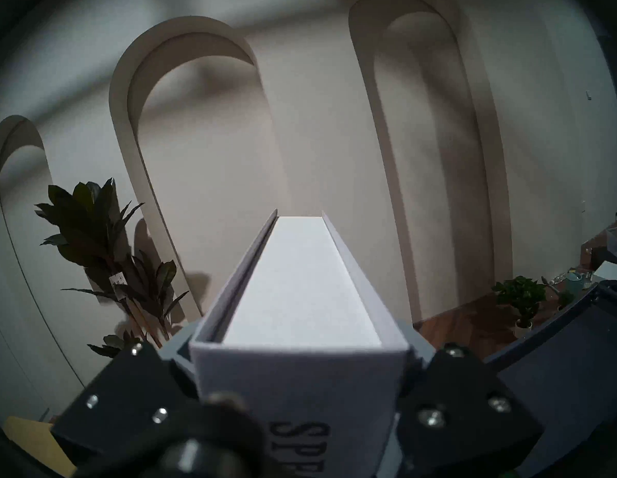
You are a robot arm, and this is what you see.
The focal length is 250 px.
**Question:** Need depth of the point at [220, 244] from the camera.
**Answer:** 4.9 feet

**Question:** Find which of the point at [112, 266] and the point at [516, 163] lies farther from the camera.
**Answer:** The point at [516, 163]

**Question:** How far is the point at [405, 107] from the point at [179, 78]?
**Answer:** 4.4 feet

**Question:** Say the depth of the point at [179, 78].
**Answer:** 4.1 feet

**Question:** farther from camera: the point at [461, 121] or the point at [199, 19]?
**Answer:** The point at [461, 121]

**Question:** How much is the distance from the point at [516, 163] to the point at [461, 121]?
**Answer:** 1.4 feet

